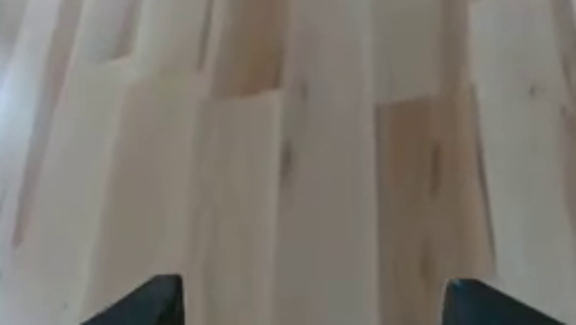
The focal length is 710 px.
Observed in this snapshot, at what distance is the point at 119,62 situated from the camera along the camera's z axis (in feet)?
1.30

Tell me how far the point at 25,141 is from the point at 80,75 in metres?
0.05

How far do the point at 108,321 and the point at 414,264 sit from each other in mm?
203

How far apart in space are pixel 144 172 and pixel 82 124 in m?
0.06

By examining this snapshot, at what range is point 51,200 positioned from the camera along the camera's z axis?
0.36m

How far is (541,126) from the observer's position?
288mm

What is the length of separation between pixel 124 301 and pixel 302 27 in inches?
11.26

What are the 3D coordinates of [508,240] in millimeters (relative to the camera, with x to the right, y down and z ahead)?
(82, 29, 267)

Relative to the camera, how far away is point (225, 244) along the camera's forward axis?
0.31 metres

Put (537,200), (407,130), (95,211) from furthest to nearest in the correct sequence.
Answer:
1. (95,211)
2. (407,130)
3. (537,200)

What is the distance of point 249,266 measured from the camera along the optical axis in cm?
29.8

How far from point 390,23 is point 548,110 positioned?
0.295ft

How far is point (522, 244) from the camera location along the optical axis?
0.870ft

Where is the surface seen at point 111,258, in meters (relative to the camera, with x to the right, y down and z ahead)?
(-0.082, 0.044, 0.325)

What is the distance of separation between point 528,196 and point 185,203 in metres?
0.15

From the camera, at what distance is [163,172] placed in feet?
1.12

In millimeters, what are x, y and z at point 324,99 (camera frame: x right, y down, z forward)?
(16, -29, 333)

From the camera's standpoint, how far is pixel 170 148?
13.74 inches

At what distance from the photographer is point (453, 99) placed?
0.31 metres

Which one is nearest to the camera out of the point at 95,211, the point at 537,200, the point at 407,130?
the point at 537,200

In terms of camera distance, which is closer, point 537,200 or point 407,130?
point 537,200

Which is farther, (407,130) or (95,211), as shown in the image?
(95,211)
